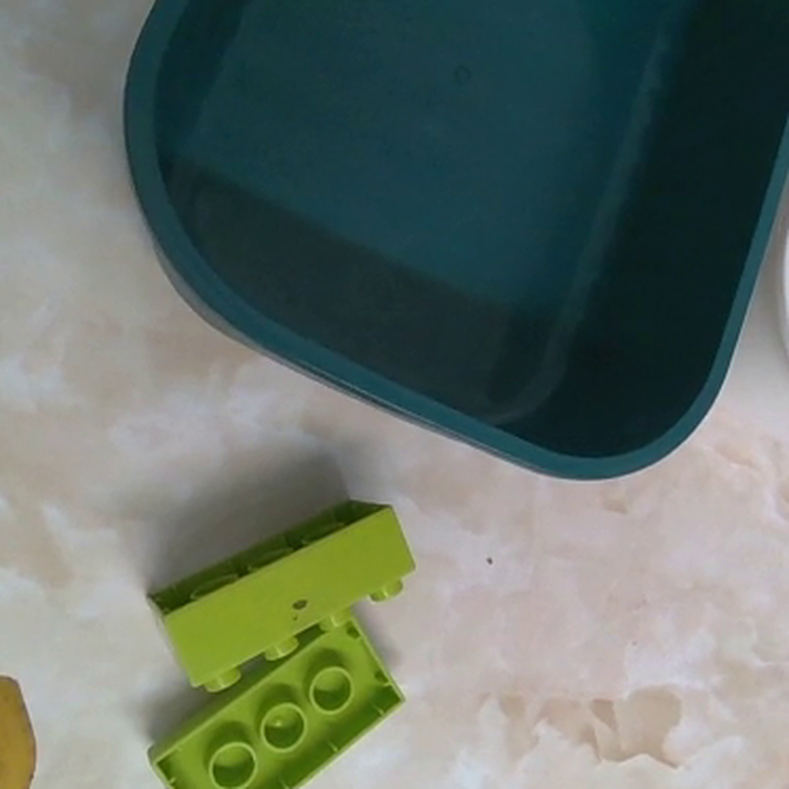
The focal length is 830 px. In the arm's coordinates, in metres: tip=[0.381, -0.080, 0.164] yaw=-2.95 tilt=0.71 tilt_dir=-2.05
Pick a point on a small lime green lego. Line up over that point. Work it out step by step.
Small lime green lego: pixel (247, 606)
Where the gripper would land: (210, 600)
Offset right in the image ≈ 0.010 m
Offset up in the image ≈ -0.003 m
Image right, in the arm's axes = (cos(yaw), sin(yaw)) = (cos(-2.95), sin(-2.95)) = (-0.982, -0.190)
Image up, in the arm's axes = (-sin(yaw), cos(yaw)) = (0.190, -0.982)
Move = offset right · image right + offset up · image up = 0.010 · (-0.982, -0.190) + (-0.003) · (0.190, -0.982) = (-0.010, 0.001) m
Target = tip + move = (0.381, -0.080) + (-0.010, 0.001) = (0.371, -0.079) m
Distance to move = √((-0.010)² + 0.001²) = 0.010 m
Already lined up (within 0.02 m)? 0.010 < 0.02, so yes
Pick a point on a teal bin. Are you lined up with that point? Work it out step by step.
Teal bin: pixel (458, 157)
Where the gripper would land: (210, 600)
Offset right in the image ≈ 0.080 m
Offset up in the image ≈ 0.132 m
Image right, in the arm's axes = (cos(yaw), sin(yaw)) = (cos(-2.95), sin(-2.95)) = (-0.982, -0.190)
Image up, in the arm's axes = (-sin(yaw), cos(yaw)) = (0.190, -0.982)
Move = offset right · image right + offset up · image up = 0.080 · (-0.982, -0.190) + 0.132 · (0.190, -0.982) = (-0.053, -0.145) m
Target = tip + move = (0.381, -0.080) + (-0.053, -0.145) = (0.328, -0.225) m
Distance to move = √((-0.053)² + (-0.145)²) = 0.154 m
Lined up (within 0.02 m)? 0.154 ≥ 0.02, so no
